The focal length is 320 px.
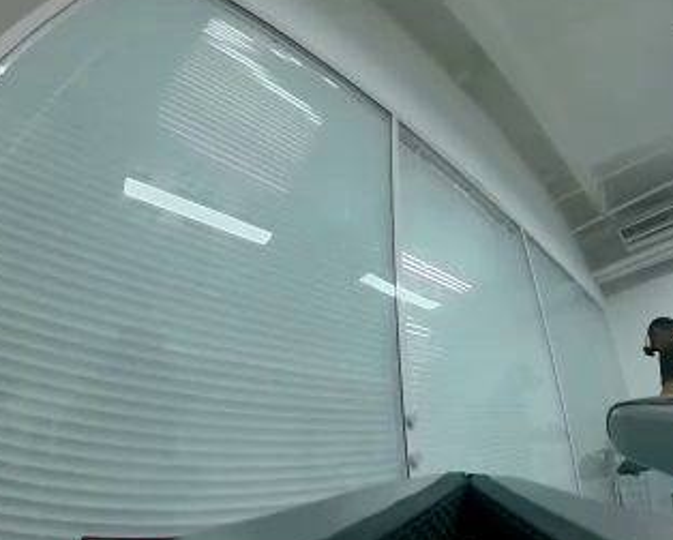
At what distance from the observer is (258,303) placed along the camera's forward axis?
2.258ft

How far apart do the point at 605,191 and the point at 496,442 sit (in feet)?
10.76

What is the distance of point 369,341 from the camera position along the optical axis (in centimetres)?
79.3

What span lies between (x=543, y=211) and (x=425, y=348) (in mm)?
2407

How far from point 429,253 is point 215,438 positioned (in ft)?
2.84

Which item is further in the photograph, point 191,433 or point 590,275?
point 590,275

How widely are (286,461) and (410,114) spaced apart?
149.4cm

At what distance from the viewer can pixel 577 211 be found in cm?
299.9

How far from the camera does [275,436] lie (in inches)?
22.75

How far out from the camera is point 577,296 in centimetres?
220.5

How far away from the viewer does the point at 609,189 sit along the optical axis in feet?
8.57

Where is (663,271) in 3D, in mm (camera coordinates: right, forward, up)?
(3702, 2494, 144)

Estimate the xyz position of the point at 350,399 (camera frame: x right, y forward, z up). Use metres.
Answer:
(0.019, 0.688, -0.281)

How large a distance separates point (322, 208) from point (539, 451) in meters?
1.20

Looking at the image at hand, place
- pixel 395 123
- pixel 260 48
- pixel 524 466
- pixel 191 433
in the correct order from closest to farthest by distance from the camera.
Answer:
pixel 191 433 → pixel 524 466 → pixel 260 48 → pixel 395 123

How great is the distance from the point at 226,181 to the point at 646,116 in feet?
10.60

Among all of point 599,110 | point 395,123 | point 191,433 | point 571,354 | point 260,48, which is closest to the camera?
point 191,433

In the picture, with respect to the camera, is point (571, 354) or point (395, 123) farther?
point (571, 354)

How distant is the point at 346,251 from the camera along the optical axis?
88.4 centimetres

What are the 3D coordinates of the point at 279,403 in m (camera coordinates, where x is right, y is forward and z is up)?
(-0.119, 0.612, -0.249)

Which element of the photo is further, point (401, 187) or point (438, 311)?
point (401, 187)

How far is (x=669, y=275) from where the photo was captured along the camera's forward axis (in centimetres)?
241.1

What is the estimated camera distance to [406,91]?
1.58 m
